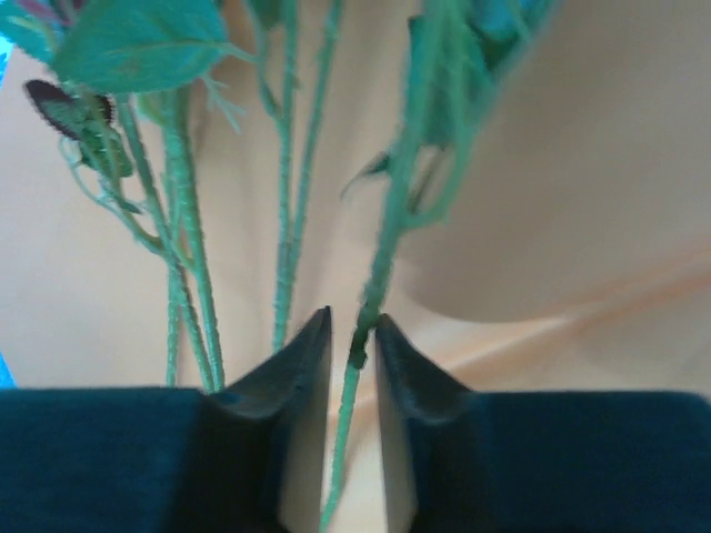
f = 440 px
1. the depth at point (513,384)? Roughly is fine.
6 inches
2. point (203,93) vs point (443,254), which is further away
point (203,93)
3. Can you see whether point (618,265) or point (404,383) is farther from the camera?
point (618,265)
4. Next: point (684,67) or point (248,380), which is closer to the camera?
point (248,380)
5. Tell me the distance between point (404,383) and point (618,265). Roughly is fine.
3 inches
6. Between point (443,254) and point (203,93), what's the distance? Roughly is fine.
5 inches
